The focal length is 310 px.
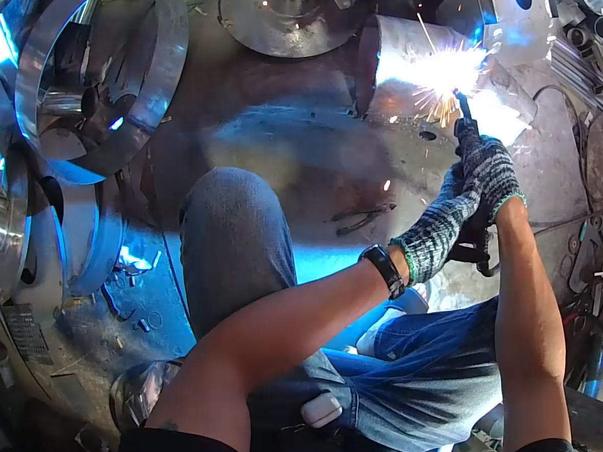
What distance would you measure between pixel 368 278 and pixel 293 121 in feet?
1.795

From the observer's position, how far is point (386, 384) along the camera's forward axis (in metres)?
0.458

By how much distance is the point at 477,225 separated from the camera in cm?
41.0

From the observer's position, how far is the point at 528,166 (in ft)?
2.768

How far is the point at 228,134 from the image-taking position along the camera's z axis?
30.08 inches

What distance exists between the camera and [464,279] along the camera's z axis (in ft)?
2.706

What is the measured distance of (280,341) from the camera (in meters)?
0.302

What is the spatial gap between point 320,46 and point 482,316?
2.523 ft

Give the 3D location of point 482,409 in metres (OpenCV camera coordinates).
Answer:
(0.259, 0.305, 0.372)

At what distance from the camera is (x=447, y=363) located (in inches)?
16.52

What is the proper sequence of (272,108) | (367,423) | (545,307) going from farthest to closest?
(272,108) → (367,423) → (545,307)

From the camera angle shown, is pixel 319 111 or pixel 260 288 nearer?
pixel 260 288

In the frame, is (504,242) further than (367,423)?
No

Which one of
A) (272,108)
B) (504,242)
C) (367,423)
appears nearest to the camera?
(504,242)

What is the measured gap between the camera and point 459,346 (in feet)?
1.391

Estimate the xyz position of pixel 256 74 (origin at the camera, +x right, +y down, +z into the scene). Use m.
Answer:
(-0.138, -0.394, 0.762)

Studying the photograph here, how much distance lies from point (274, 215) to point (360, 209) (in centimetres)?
47.8

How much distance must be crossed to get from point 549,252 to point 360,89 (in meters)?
0.892

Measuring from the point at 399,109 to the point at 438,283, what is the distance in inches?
20.75

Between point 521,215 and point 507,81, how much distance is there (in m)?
0.333

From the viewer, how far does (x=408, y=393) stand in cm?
43.5

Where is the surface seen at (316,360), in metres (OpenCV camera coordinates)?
(0.013, 0.203, 0.441)

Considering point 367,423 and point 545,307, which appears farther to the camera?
point 367,423
